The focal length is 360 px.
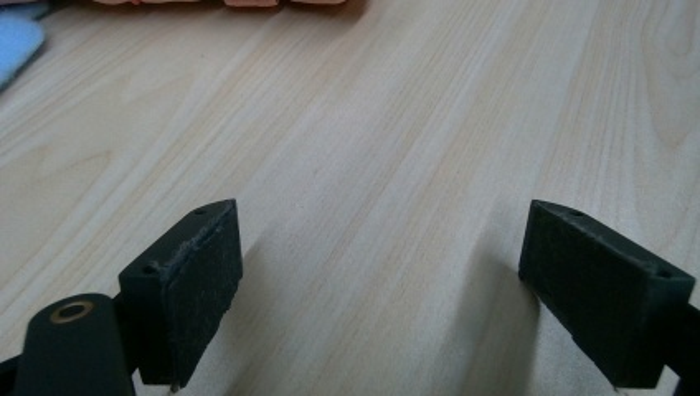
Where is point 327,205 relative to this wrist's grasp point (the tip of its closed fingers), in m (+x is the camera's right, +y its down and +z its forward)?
(-0.017, -0.005, 0.002)

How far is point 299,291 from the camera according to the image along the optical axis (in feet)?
0.336

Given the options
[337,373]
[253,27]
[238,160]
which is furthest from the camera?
[253,27]

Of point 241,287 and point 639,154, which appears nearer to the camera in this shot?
point 241,287

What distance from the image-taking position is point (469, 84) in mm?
140

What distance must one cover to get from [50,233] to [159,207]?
0.033 m

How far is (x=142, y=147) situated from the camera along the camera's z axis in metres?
0.125

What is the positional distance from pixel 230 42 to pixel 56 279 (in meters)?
0.107

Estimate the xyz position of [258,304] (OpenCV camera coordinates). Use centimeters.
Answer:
(-2.6, 3.0, 10.1)

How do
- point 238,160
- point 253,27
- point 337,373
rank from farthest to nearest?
point 253,27, point 238,160, point 337,373

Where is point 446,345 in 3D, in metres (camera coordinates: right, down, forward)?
(0.026, 0.040, 0.096)

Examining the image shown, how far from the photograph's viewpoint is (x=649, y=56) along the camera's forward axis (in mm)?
149

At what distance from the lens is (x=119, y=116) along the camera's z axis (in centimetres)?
13.1

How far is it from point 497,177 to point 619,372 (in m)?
0.068

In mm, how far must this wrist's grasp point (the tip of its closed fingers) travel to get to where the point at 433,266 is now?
21

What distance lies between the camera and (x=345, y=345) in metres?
0.096

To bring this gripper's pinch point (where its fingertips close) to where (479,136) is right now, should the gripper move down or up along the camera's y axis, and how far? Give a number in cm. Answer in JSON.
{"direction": "up", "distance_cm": 3.0}

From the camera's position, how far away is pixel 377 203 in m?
0.116

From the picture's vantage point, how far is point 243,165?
12.2cm

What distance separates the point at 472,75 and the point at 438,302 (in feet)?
0.304

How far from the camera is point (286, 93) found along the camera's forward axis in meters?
0.137

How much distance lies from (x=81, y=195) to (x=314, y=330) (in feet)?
0.289

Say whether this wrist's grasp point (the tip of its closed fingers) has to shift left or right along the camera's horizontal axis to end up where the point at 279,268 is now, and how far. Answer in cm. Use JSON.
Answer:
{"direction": "left", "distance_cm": 3.0}

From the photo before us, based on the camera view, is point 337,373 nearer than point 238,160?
Yes

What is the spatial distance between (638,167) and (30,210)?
20.2 cm

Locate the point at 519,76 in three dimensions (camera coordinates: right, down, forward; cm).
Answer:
(6.8, -4.9, 14.3)

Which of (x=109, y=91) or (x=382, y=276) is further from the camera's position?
(x=109, y=91)
